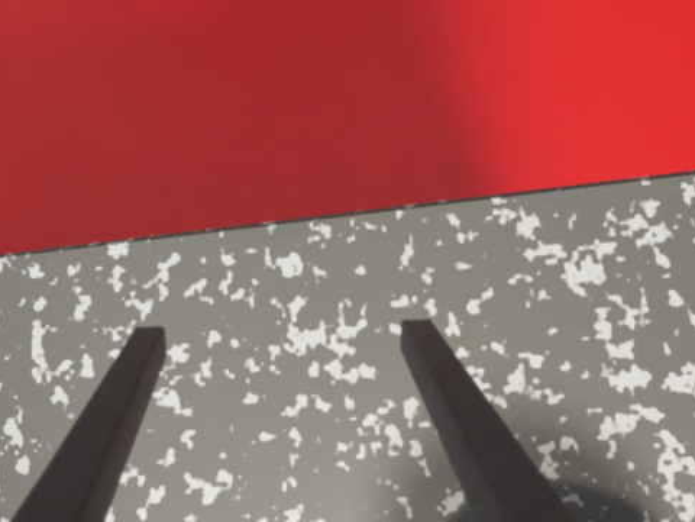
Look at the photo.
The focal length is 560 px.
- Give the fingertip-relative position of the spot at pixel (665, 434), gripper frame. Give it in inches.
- 4.5 inches right / 2.0 inches down / 1.5 inches forward
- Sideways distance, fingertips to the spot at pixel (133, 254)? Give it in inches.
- 2.0 inches left
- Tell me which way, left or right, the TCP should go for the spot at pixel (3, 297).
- left
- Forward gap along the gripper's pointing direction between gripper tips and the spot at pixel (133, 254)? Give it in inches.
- about 3.3 inches
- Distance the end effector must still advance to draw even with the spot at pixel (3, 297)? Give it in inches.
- about 3.2 inches
